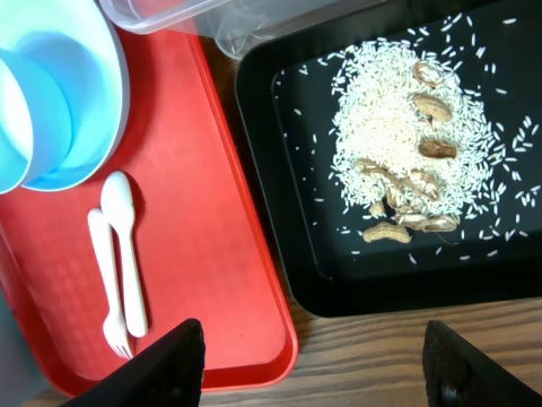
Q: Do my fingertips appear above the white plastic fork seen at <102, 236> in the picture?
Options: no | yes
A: no
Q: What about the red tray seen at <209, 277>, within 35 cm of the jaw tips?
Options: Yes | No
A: Yes
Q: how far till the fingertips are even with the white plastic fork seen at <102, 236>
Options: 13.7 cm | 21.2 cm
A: 21.2 cm
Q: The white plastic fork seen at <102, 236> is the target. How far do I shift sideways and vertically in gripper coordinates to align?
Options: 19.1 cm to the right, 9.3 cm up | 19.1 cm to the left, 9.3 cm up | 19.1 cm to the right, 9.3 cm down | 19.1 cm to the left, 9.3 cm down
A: 19.1 cm to the left, 9.3 cm down
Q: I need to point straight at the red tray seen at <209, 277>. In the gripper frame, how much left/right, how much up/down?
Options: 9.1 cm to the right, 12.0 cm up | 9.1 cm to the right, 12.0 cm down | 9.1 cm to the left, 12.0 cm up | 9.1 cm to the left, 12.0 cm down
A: 9.1 cm to the left, 12.0 cm down
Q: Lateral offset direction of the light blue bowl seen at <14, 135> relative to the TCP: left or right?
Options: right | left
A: left
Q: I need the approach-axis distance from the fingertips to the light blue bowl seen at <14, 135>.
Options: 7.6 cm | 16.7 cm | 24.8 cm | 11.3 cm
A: 24.8 cm
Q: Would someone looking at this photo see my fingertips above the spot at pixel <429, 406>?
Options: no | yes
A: yes
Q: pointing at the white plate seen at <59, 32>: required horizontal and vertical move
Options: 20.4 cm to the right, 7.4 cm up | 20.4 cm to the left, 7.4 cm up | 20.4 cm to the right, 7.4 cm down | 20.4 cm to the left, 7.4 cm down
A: 20.4 cm to the left, 7.4 cm up
